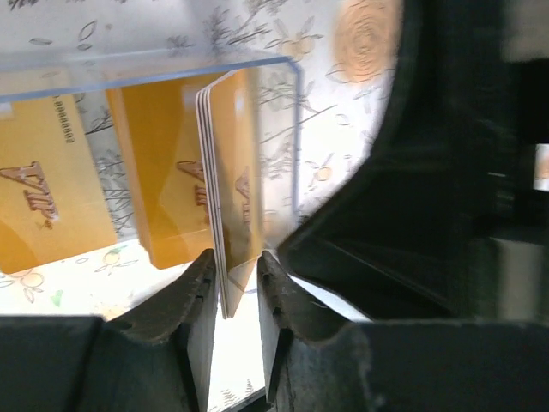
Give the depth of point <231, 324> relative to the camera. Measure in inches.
about 9.9 inches

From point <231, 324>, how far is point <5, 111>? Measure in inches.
about 7.2 inches

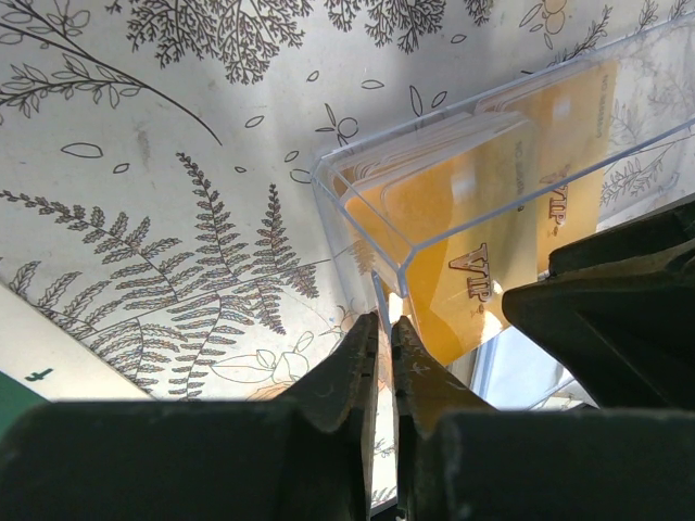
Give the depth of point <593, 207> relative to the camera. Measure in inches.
about 8.0 inches

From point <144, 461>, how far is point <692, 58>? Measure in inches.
about 10.2 inches

